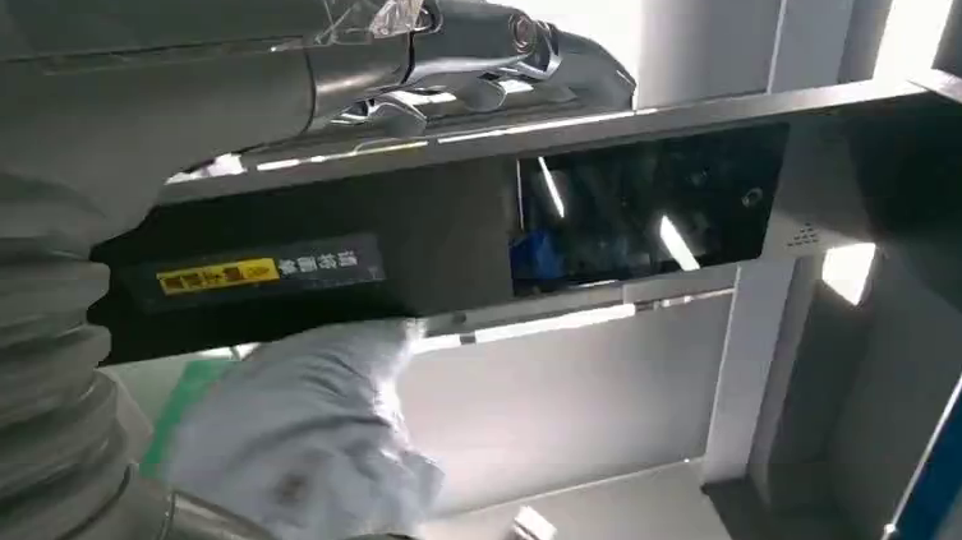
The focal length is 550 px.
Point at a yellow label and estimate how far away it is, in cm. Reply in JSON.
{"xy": [216, 276], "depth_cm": 44.9}
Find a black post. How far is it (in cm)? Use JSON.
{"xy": [446, 239], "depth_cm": 45.2}
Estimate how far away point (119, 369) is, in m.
0.566
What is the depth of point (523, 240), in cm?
45.9
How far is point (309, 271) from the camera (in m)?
0.455
